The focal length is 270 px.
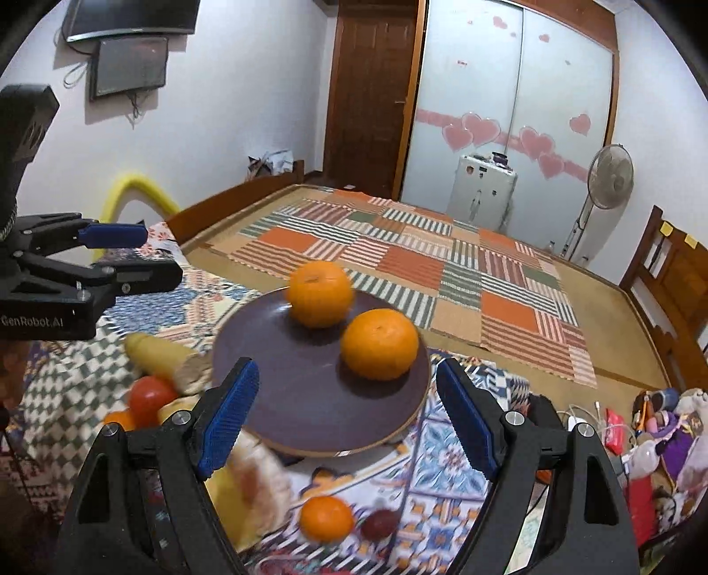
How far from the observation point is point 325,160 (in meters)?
2.648

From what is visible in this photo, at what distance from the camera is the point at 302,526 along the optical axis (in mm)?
123

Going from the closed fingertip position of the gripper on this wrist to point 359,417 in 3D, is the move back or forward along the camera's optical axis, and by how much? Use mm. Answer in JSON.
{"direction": "forward", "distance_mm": 68}

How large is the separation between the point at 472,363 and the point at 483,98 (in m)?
1.966

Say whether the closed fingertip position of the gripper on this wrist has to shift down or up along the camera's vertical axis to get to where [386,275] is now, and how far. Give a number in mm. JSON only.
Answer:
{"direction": "up", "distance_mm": 86}

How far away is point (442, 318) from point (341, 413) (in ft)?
1.536

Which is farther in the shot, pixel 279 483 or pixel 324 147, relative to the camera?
pixel 324 147

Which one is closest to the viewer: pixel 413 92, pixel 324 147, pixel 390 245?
pixel 390 245

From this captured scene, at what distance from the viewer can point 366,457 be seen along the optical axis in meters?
0.182

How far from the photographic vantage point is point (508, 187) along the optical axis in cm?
130.3

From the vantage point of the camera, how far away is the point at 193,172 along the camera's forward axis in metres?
1.317

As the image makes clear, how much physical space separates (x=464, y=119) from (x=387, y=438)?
2.038m

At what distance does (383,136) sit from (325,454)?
2.694 metres

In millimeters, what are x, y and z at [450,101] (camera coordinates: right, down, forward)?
(733, -1344, 1469)

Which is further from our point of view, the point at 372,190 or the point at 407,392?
the point at 372,190

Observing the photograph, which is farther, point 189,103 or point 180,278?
point 189,103

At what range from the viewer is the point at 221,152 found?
147.1 centimetres

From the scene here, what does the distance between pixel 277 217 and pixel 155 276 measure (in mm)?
909

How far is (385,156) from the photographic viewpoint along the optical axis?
2.388 metres

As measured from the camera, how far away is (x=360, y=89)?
209.3 centimetres

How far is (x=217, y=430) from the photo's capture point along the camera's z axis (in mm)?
70

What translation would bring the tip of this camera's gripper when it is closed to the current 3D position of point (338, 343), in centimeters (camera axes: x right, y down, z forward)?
(-0.8, 1.1, 13.5)

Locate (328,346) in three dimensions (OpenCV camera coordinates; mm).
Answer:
(-16, 51, 259)

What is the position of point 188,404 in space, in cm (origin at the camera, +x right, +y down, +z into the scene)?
(-10.3, 7.3, 14.7)

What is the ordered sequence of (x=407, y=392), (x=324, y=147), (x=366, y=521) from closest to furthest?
(x=366, y=521)
(x=407, y=392)
(x=324, y=147)

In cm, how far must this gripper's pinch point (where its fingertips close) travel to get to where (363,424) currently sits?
8.7

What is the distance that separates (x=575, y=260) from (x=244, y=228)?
7.064ft
